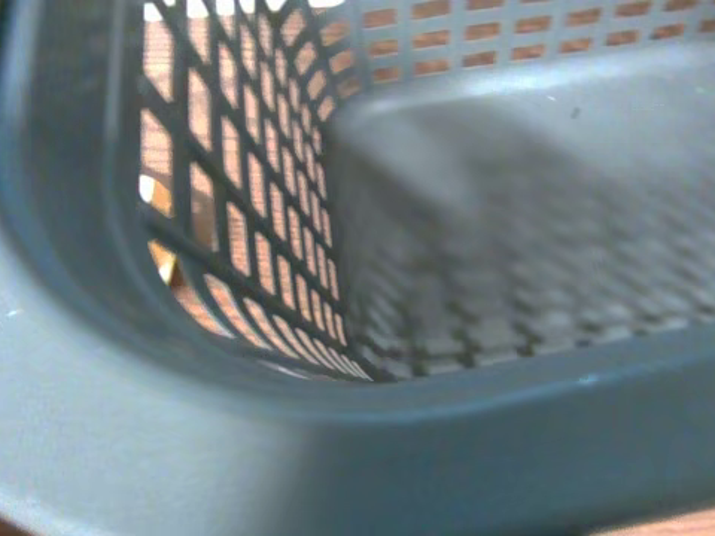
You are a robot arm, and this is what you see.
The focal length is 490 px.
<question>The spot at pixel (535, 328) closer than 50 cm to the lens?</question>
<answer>Yes.</answer>
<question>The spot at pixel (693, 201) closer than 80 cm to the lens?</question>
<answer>Yes.</answer>
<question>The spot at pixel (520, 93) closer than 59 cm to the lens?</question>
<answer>Yes.</answer>
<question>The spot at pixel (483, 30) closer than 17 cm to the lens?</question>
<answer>No.</answer>
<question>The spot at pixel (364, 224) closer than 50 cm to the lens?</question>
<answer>Yes.</answer>
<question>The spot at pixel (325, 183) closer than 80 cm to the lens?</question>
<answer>Yes.</answer>
